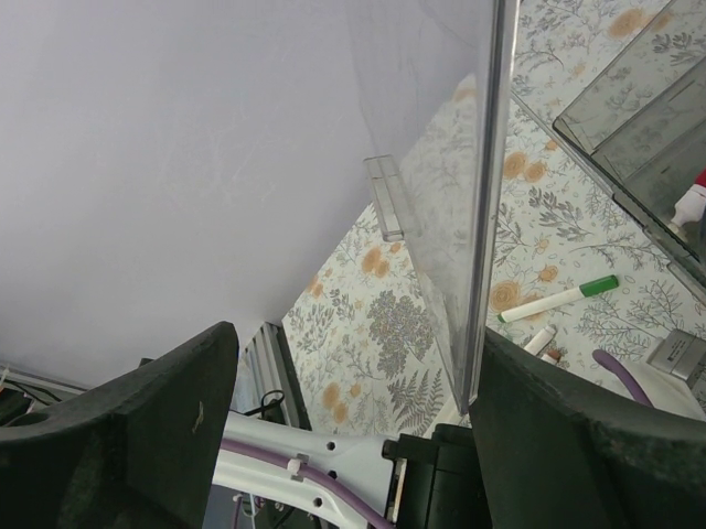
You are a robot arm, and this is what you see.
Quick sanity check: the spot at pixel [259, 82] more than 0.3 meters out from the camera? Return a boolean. true
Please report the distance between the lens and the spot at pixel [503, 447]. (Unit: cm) 10.5 centimeters
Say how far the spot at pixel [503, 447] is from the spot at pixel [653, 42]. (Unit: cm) 58.0 centimeters
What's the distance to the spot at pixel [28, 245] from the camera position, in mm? 766 millimeters
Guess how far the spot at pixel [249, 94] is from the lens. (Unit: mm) 753 millimeters
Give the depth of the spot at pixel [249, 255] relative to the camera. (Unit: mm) 891 millimeters
